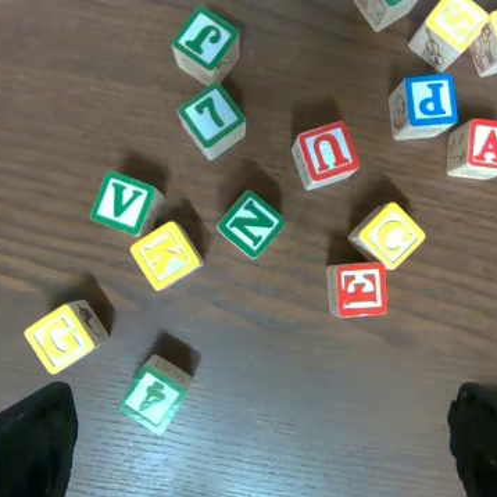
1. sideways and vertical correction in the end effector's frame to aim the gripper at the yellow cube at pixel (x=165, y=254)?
Left: 5.3 cm, then down: 4.3 cm.
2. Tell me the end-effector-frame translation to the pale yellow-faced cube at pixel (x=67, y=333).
Left: 10.8 cm, then down: 8.2 cm, then forward: 13.6 cm.
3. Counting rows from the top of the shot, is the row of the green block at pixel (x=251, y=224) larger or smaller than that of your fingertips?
Smaller.
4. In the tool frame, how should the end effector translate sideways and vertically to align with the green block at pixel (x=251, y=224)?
Left: 0.4 cm, then down: 2.9 cm.
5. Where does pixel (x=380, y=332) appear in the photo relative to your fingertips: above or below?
Above.
